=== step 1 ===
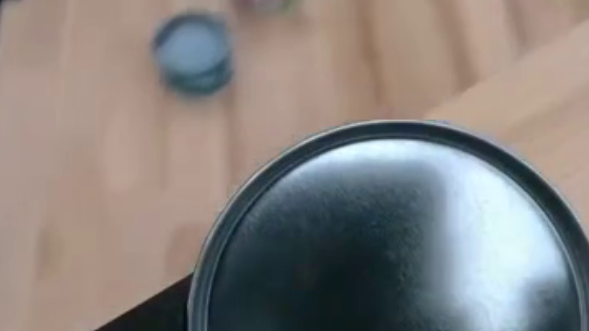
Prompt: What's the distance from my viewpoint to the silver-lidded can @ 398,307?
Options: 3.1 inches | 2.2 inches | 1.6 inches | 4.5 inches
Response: 3.1 inches

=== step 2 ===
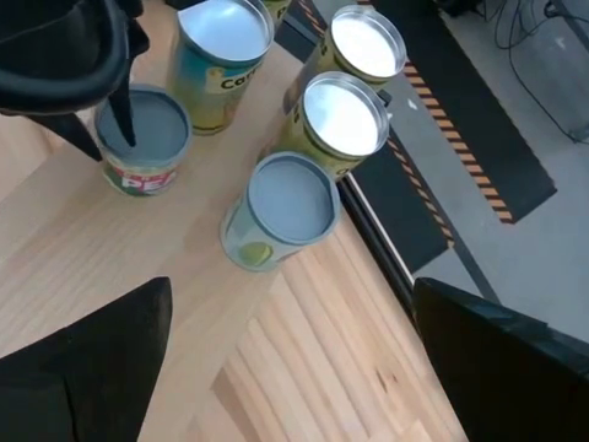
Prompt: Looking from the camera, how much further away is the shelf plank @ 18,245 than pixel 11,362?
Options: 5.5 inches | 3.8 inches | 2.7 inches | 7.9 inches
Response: 7.9 inches

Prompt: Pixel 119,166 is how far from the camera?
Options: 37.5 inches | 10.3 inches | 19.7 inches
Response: 10.3 inches

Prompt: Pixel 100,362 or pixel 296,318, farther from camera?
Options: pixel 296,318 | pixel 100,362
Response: pixel 296,318

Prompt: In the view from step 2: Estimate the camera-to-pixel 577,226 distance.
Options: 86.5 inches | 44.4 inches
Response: 86.5 inches

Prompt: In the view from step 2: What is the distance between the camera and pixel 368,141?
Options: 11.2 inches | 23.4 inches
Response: 11.2 inches

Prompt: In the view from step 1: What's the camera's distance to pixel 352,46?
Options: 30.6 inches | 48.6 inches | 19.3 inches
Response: 19.3 inches

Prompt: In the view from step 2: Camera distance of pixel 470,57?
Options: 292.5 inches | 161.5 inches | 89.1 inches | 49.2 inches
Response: 89.1 inches

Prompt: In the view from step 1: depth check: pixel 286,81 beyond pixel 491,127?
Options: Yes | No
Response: Yes

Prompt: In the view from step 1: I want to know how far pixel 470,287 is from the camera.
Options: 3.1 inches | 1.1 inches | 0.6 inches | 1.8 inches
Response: 3.1 inches

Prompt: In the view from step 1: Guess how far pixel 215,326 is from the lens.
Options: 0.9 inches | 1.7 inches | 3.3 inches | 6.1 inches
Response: 3.3 inches

